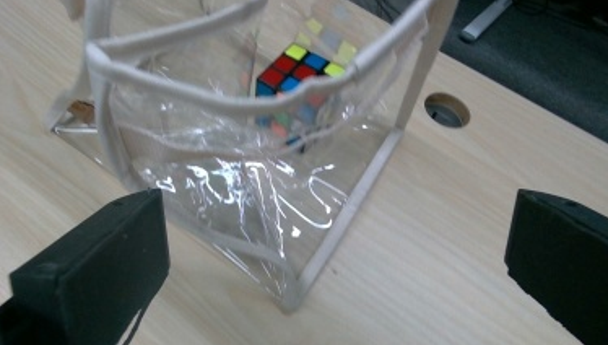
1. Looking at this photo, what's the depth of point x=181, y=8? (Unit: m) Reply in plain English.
That's 0.396 m.
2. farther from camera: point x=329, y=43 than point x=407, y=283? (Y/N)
Y
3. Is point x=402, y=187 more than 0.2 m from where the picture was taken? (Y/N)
Y
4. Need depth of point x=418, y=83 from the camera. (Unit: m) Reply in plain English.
The camera is 0.272 m from point x=418, y=83.
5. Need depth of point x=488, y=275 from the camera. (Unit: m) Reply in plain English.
Its depth is about 0.274 m.
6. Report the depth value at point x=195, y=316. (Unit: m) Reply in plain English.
I'd estimate 0.230 m.
